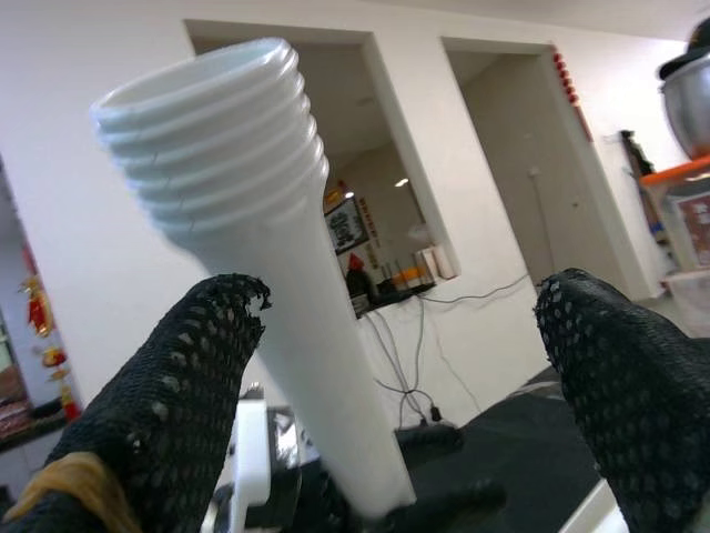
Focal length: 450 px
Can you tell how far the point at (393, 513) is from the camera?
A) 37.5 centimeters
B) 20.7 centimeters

B) 20.7 centimeters

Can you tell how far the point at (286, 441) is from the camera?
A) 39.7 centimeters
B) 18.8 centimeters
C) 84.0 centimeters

B) 18.8 centimeters

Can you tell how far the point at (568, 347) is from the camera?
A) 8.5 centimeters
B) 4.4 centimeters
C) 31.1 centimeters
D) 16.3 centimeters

A) 8.5 centimeters

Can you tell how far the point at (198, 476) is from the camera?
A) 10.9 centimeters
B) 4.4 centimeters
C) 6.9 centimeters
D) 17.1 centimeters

C) 6.9 centimeters

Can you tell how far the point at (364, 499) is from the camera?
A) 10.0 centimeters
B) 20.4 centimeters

B) 20.4 centimeters

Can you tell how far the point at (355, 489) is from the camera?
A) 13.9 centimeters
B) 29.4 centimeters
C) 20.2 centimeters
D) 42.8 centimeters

C) 20.2 centimeters

